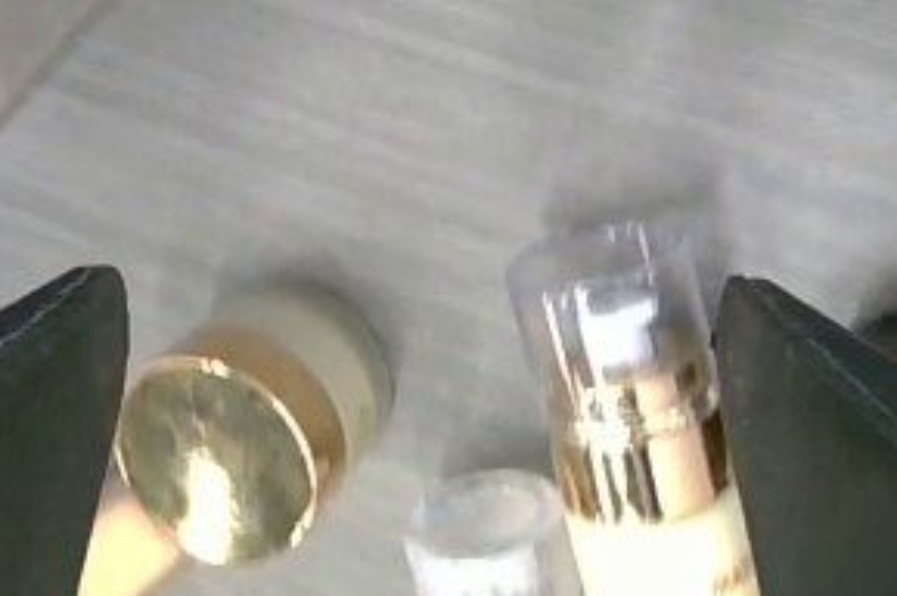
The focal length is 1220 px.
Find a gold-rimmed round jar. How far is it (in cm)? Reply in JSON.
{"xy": [243, 423], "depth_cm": 28.2}
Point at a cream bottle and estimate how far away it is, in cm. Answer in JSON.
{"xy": [609, 305], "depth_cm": 26.2}
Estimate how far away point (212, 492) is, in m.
0.289
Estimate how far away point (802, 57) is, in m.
0.261
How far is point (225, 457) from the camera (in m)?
0.285
